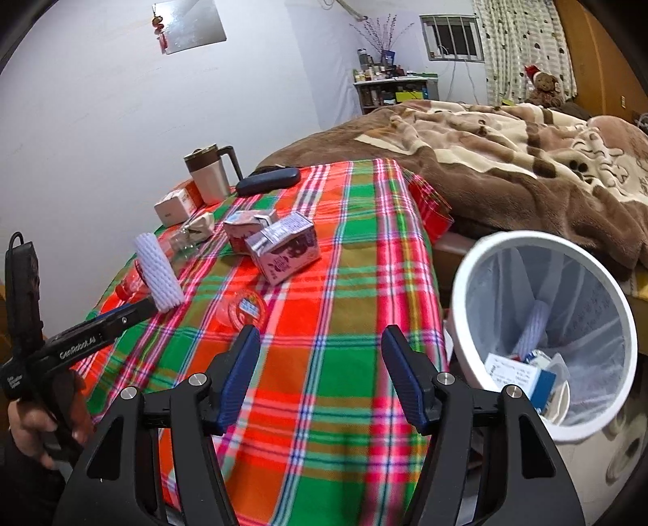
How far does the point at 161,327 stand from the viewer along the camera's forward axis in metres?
0.27

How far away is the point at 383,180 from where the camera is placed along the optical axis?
40.7 centimetres

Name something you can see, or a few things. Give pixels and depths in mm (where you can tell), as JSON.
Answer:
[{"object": "pink carton", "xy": [286, 251], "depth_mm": 259}, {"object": "white trash bin", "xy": [458, 308], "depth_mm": 184}, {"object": "clear lid", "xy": [243, 310]}]

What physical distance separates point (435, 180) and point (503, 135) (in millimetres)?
502

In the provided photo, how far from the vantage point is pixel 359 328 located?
20.9 cm

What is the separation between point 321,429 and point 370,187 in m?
0.37

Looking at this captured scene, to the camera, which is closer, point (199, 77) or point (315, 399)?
point (315, 399)

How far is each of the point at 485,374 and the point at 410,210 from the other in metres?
0.24

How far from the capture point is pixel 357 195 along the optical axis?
0.39 metres

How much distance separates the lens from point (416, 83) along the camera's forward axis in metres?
1.66

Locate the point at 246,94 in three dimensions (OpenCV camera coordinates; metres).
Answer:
(-0.411, -1.015, 1.152)

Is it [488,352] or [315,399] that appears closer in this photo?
[315,399]

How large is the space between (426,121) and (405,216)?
0.83 meters

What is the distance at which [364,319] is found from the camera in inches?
8.43

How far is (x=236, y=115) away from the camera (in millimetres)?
1156

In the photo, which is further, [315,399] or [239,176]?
[239,176]

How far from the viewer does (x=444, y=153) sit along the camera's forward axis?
1.900 ft

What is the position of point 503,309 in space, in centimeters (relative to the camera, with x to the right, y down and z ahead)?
(24.4, 5.3, 25.7)
